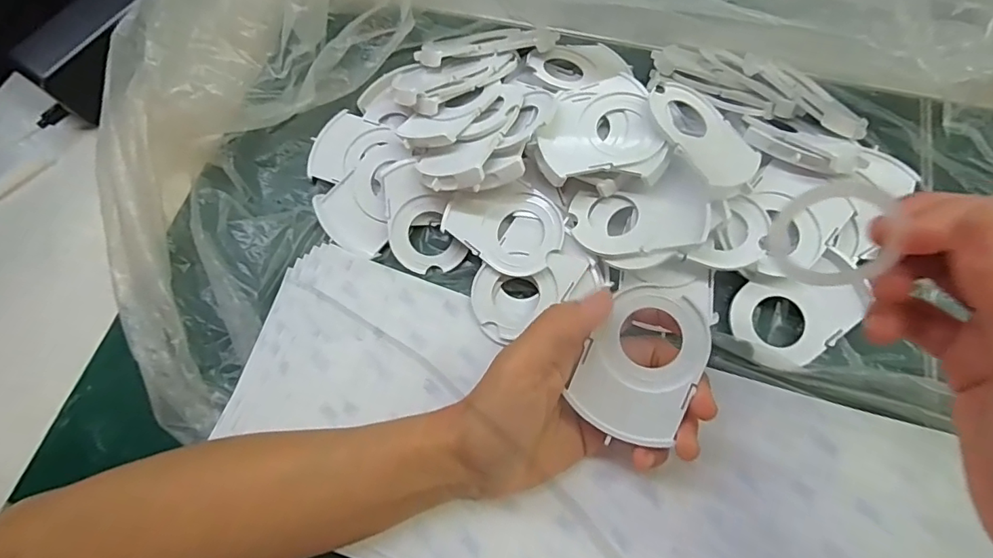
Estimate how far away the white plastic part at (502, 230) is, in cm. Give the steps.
Edge pixels: (441, 226), (563, 226)
Real span ~ 7.7 cm
Apparent span = 563 - 441 = 122 px
Focal length ~ 510 px
Depth = focal length * real span / apparent span = 510 * 7.7 / 122 = 32.2 cm
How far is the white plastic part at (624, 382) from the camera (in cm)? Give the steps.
Edge pixels: (671, 290), (609, 439)
Real span ~ 7.9 cm
Apparent span = sqrt((671 - 609)**2 + (439 - 290)**2) = 161 px
Depth = focal length * real span / apparent span = 510 * 7.9 / 161 = 25.0 cm
